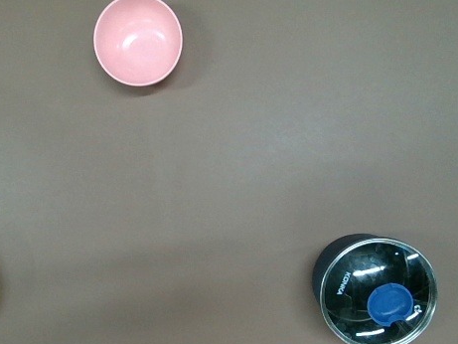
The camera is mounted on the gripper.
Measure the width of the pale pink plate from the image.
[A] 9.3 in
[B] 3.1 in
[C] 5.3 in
C

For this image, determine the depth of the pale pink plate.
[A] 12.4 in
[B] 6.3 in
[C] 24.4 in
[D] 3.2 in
C

